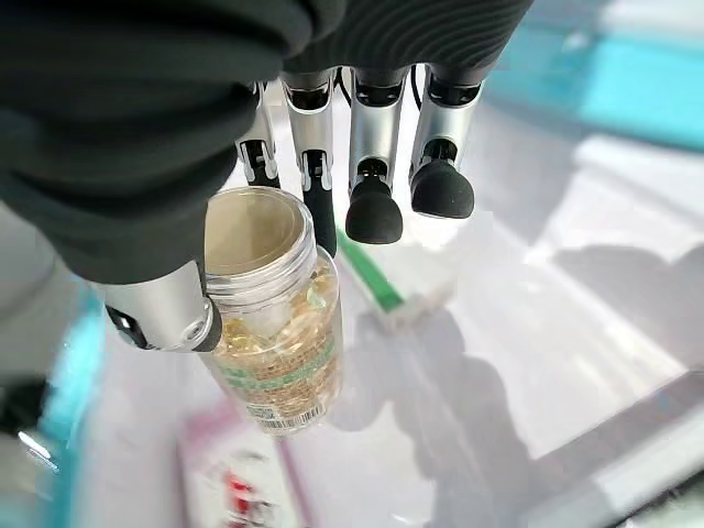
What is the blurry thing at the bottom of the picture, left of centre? A pink-and-white box with red markings
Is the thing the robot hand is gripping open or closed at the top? It is open at the top, with no lid on.
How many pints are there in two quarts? Four pints
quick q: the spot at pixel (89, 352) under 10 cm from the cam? no
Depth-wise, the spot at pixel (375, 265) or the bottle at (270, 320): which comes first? the bottle at (270, 320)
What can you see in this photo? A black and silver robot hand, a clear plastic jar, a white and green item behind it, and a pink-and-white box on a white surface.
